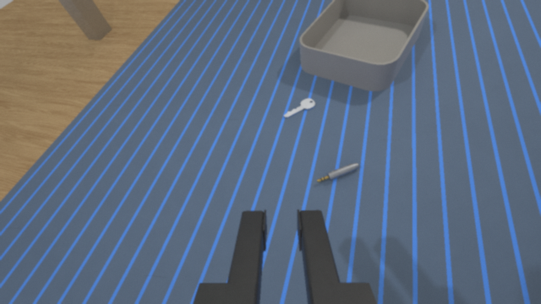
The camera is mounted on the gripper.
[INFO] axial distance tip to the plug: 0.131m
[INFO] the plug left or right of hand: Right
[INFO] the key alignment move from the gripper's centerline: 0.032m to the right and 0.018m up
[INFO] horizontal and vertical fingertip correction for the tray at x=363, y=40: 0.136m to the right and 0.105m up
